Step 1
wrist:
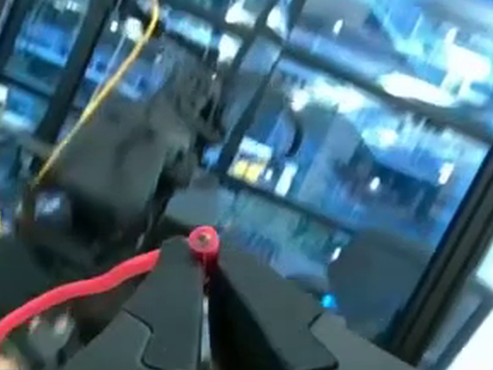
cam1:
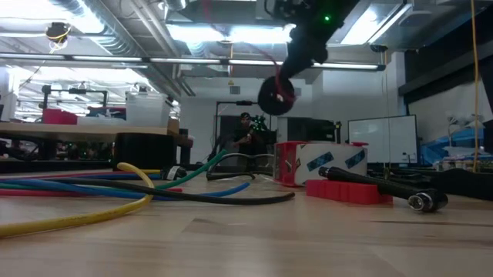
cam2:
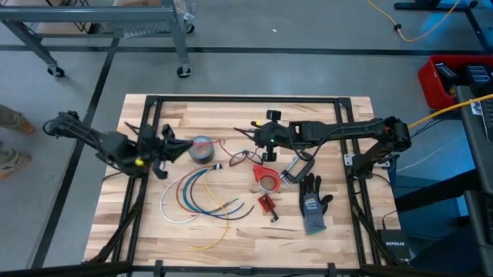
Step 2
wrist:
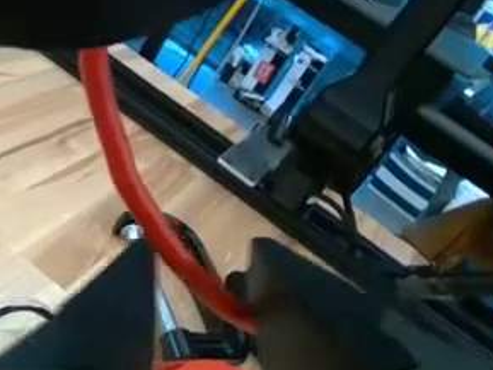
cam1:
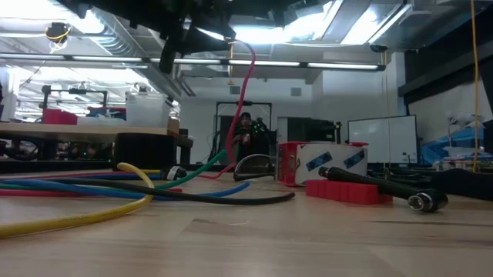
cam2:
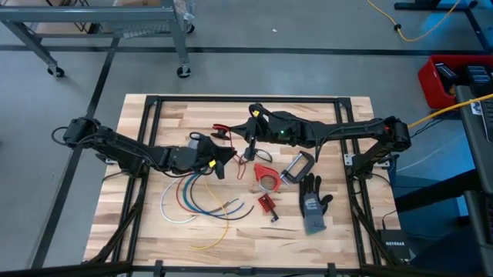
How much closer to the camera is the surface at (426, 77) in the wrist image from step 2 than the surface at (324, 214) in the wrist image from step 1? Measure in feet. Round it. 9 feet
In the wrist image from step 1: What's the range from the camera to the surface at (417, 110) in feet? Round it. 12 feet
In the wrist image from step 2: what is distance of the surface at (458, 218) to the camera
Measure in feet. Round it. 5 feet
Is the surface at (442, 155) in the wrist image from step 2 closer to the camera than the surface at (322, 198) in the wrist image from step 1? yes
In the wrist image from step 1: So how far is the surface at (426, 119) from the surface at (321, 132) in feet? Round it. 2 feet
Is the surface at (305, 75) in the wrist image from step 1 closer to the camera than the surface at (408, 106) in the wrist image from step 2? no
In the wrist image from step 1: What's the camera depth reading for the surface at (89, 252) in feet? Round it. 1 foot
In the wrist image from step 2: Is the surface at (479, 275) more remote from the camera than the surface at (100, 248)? yes
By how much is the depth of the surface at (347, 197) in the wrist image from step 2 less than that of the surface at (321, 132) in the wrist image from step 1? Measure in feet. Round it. 9 feet
